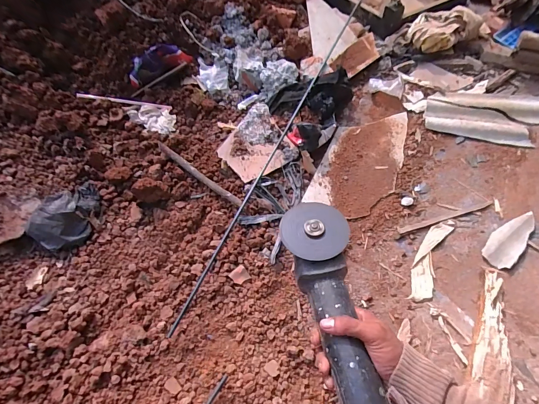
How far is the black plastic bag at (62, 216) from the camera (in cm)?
69.3
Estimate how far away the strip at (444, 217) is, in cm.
72.9
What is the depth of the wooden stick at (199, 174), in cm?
76.9
